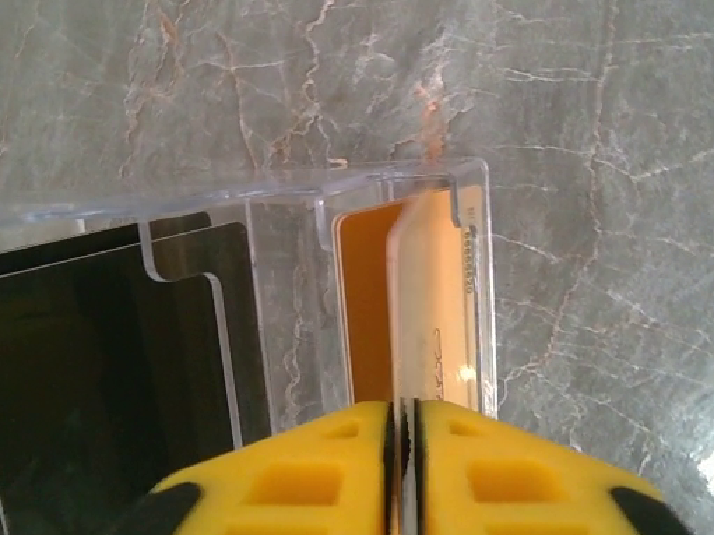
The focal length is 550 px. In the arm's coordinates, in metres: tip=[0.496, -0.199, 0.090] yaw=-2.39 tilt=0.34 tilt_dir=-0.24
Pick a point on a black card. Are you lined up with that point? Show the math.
Black card: at (83, 375)
Where the gripper would land: (447, 307)
Error right in the picture ≈ -0.051 m
Error up in the picture ≈ 0.010 m (as if seen from straight overhead; perspective puts the point's pixel below the landing spot)
Picture right, in the arm's axes = (cos(yaw), sin(yaw)) = (cos(-2.39), sin(-2.39)) = (-0.731, -0.683)
Picture up, in the arm's axes = (-sin(yaw), cos(yaw)) = (0.683, -0.731)
Move = error right × picture right + error up × picture up = -0.051 × (-0.731, -0.683) + 0.010 × (0.683, -0.731) = (0.044, 0.028) m
New position = tip + move = (0.496, -0.199) + (0.044, 0.028) = (0.540, -0.171) m
Distance to move = √(0.044² + 0.028²) = 0.052 m
Lined up (within 0.02 m)? 0.052 ≥ 0.02, so no
